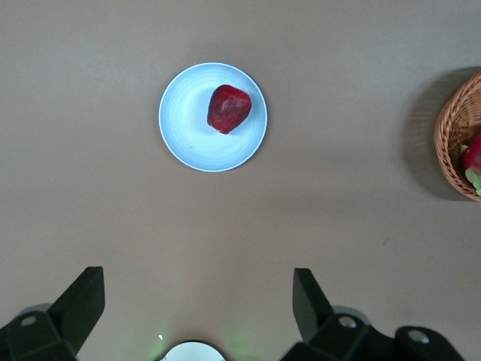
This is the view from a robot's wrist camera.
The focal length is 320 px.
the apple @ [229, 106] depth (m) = 0.515
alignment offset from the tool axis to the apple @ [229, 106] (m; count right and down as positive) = 0.027, -0.126
